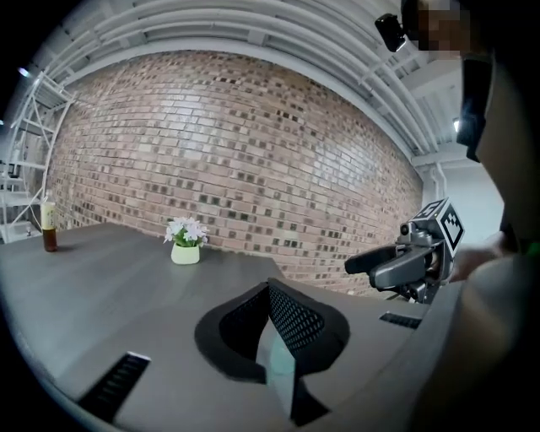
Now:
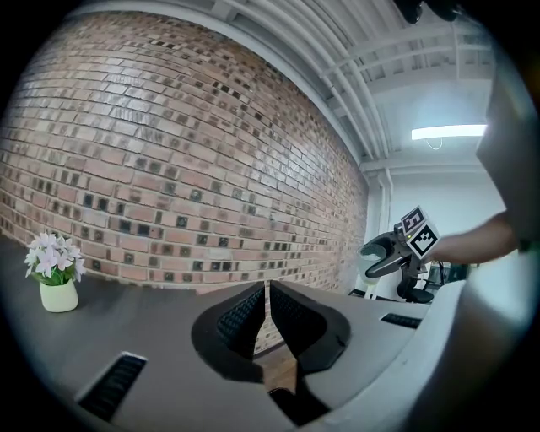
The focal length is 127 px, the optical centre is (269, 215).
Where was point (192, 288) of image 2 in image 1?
[270, 256]
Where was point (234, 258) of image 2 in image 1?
[299, 239]
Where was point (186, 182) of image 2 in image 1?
[271, 187]
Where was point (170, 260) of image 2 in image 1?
[259, 236]
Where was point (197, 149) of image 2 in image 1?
[276, 165]
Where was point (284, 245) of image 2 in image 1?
[336, 233]
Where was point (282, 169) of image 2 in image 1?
[334, 173]
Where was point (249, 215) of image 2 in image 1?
[310, 209]
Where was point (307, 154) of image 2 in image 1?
[355, 158]
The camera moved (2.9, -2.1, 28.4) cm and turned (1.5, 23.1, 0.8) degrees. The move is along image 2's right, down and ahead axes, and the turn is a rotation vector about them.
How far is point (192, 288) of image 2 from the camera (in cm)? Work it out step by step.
Same point in image 1: (270, 256)
Lens distortion: too large to triangulate
Depth: about 47.2 cm
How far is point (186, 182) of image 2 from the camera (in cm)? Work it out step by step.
Same point in image 1: (271, 187)
Lens distortion: too large to triangulate
Depth: about 45.1 cm
